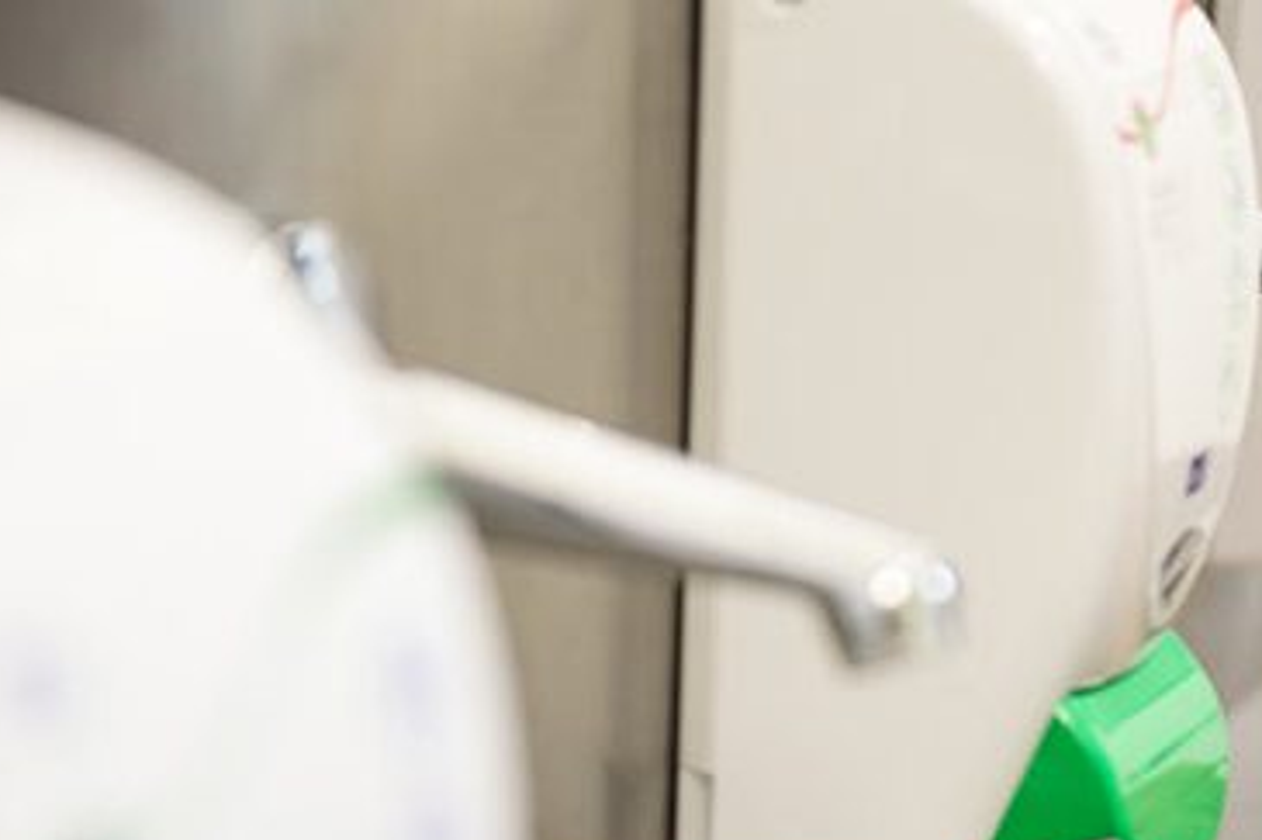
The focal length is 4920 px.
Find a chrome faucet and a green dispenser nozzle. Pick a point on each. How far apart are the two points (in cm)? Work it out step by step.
Chrome faucet: pixel (644, 492), depth ≈ 102.7 cm
Green dispenser nozzle: pixel (1128, 772), depth ≈ 139.3 cm
Gap across the image ≈ 11.7 cm
Depth gap = 139.3 - 102.7 = 36.6 cm
Distance = √(gap across the image² + depth gap²) = √(11.7² + 36.6²) = 38.4 cm
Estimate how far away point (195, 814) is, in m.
0.891
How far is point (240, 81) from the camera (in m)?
1.229
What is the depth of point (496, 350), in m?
1.345
